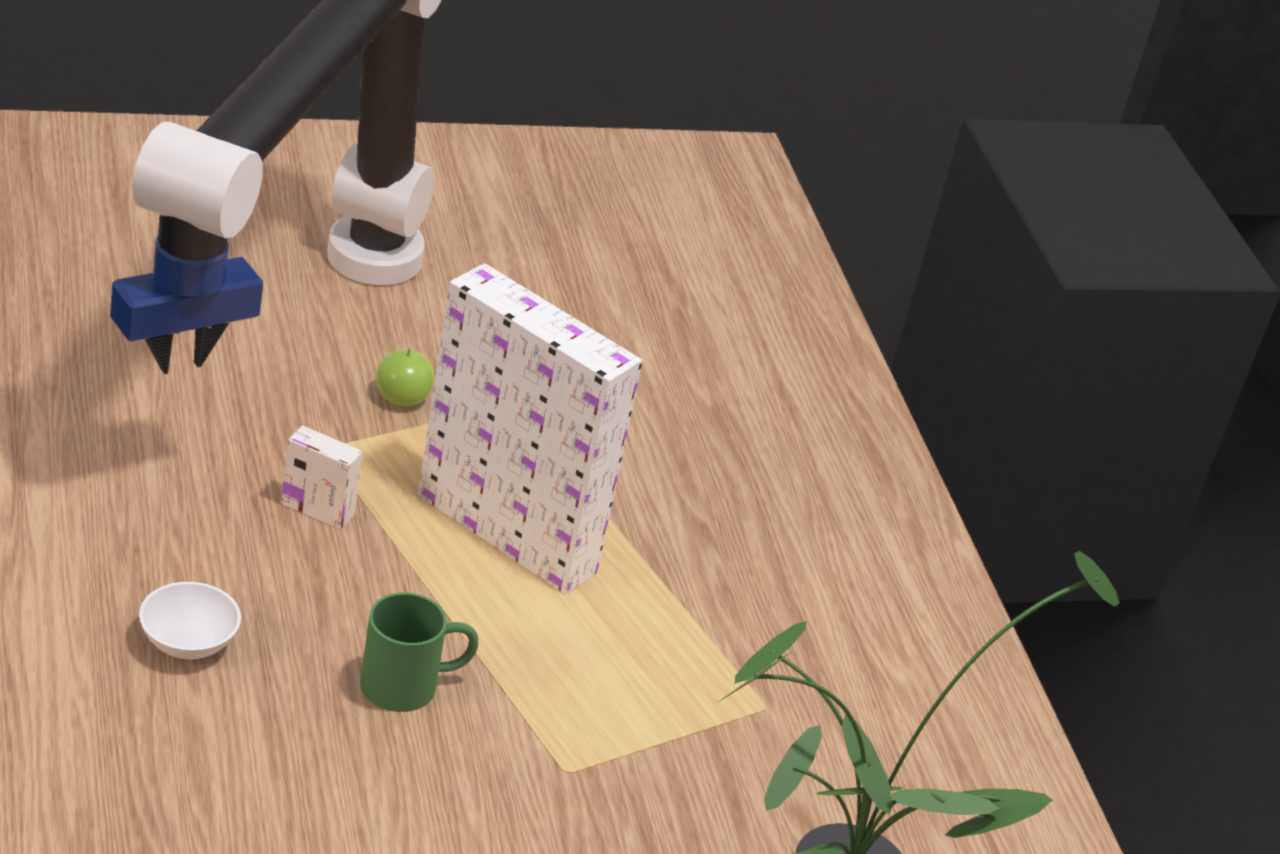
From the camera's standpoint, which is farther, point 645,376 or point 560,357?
point 645,376

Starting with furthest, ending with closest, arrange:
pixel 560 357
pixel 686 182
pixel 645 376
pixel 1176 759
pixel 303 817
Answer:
pixel 1176 759
pixel 686 182
pixel 645 376
pixel 560 357
pixel 303 817

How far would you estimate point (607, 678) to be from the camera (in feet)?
8.104

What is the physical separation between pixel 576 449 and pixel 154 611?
1.429 feet

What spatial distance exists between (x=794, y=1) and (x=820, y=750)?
10.862ft

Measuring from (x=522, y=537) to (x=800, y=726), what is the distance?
0.346m

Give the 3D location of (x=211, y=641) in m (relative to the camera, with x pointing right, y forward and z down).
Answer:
(-0.412, 2.412, 0.206)

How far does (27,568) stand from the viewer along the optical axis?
2455 mm

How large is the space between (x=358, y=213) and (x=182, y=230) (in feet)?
1.777

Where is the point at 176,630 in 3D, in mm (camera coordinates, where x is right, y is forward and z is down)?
(-446, 2416, 196)

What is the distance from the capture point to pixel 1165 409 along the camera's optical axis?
12.450 ft

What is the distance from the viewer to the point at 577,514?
8.189 feet

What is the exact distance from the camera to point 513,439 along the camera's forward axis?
2.511m

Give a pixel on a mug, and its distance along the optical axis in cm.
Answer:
(408, 651), 233.8 cm

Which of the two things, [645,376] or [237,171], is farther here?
[645,376]

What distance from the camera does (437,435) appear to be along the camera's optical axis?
2.582 meters

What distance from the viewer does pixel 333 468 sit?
253.8 centimetres

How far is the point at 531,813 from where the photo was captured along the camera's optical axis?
231.2 centimetres
